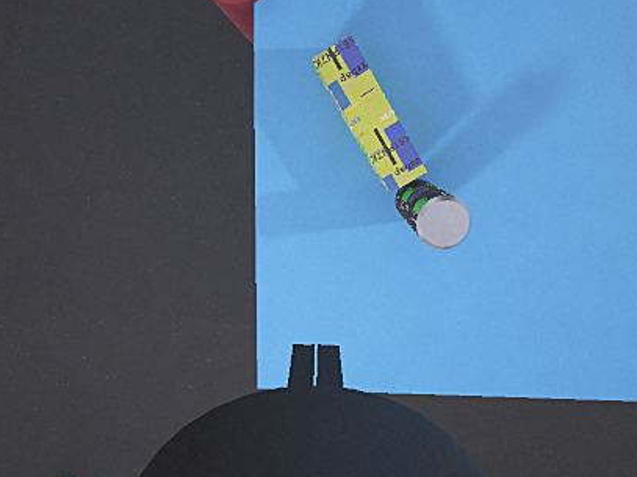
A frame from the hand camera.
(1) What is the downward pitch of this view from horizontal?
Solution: 75 degrees.
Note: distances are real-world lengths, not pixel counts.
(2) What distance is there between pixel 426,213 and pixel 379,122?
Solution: 11 cm.
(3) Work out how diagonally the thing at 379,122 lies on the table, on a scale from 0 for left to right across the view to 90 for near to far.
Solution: 58 degrees.
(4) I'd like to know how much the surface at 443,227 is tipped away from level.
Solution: 0 degrees.
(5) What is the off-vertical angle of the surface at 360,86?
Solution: 90 degrees.
